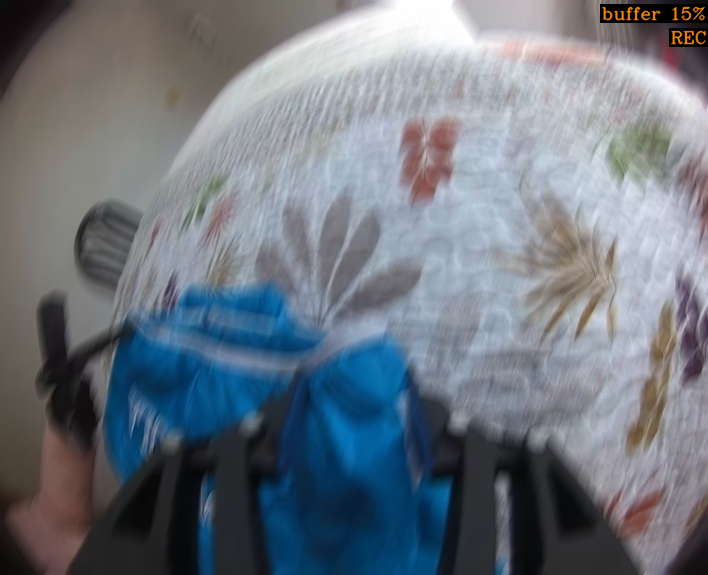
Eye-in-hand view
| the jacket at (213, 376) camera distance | 0.165 meters |
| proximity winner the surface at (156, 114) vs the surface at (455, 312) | The surface at (455, 312) |
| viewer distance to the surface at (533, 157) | 0.138 meters |
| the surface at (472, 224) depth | 0.146 meters |
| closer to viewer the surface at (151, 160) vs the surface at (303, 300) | The surface at (303, 300) |
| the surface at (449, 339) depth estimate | 0.133 meters |
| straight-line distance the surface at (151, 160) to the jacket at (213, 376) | 1.525 meters |
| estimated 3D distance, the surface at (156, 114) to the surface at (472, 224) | 1.732 meters |
